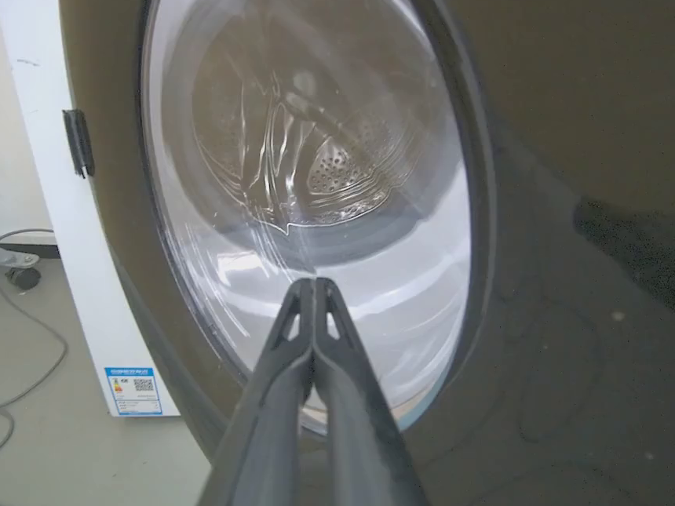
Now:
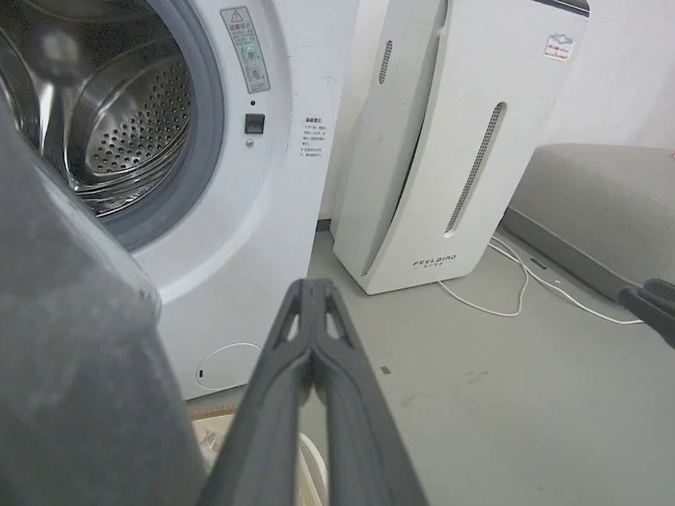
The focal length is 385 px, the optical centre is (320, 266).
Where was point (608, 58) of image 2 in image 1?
out of view
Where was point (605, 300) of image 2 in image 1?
out of view
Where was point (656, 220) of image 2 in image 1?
out of view
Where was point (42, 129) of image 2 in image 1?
[274, 161]
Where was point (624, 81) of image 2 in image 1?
out of view
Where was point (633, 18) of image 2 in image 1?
out of view
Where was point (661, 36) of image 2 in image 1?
out of view
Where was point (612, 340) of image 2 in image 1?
out of view
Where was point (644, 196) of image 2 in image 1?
out of view
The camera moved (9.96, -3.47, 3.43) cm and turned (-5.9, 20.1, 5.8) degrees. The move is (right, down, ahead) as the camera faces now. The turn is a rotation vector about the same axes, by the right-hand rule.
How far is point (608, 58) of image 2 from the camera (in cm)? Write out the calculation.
Match in image 1: out of view, so can't triangulate
Depth by eye ≈ 120.4 cm
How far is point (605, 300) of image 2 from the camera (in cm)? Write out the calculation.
Match in image 1: out of view, so can't triangulate
Depth by eye ≈ 116.4 cm
